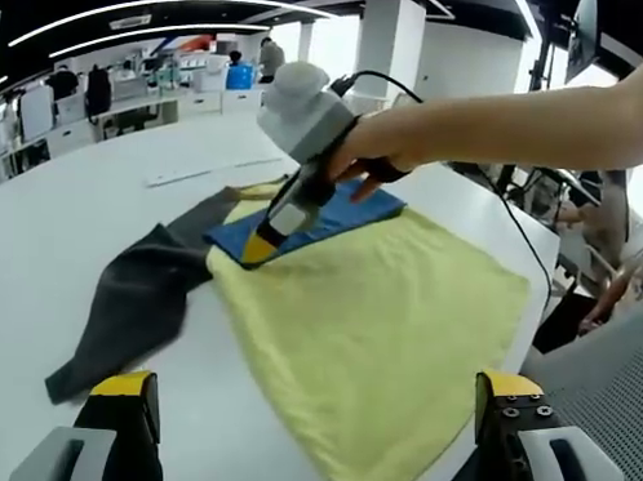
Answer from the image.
Relative to the camera, pixel (208,253) sits at a depth of two hundred eighty-eight millimetres.
Of pixel (255,143) and pixel (381,98), the camera is farther from pixel (381,98).
As the crow flies, pixel (255,143) to pixel (484,271) is five hundred ninety-seven millimetres.
Pixel (376,263) and pixel (475,246) are one hundred eighty-eight millimetres apart.
Pixel (376,263) sits three hundred fourteen millimetres from the camera.
The estimated depth of pixel (182,324) from the camera is two hundred twelve millimetres.
From the lens, pixel (475,246) is about three hundred seventy-eight millimetres away.
Measured from the camera, pixel (484,271) is three hundred thirty millimetres away.
